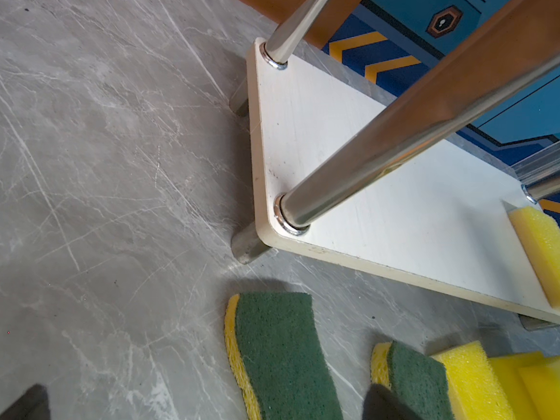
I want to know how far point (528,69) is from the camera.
The camera is 0.143 m from point (528,69).
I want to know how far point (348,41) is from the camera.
The camera is 0.580 m from point (348,41).
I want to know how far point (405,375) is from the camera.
The camera is 0.299 m from point (405,375).
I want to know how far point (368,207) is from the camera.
The camera is 0.297 m from point (368,207).
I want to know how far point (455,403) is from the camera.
The camera is 0.337 m from point (455,403).
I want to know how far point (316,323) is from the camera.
The camera is 0.294 m from point (316,323).
